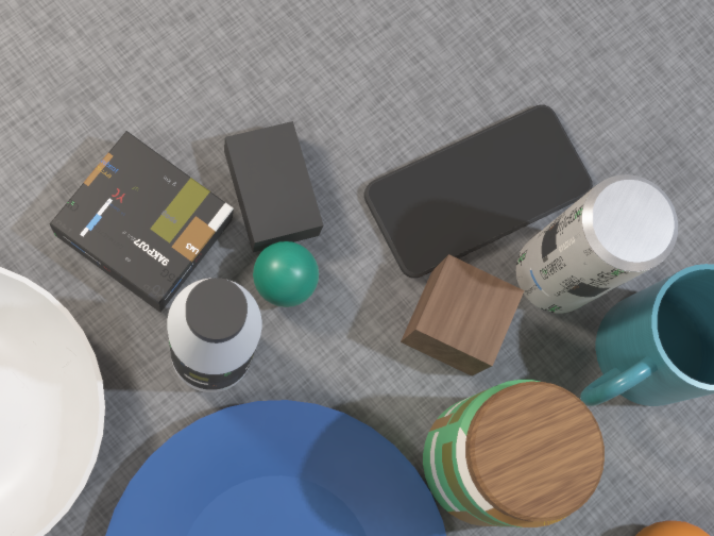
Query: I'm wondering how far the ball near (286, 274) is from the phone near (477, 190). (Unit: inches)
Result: 5.7 inches
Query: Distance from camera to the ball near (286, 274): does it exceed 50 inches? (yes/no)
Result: no
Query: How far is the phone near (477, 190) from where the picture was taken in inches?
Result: 28.4 inches
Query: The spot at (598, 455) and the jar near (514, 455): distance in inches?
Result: 1.8 inches
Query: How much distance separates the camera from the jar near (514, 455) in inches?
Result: 22.8 inches
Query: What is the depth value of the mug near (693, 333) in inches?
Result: 28.6 inches
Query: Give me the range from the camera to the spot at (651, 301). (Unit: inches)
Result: 25.2 inches
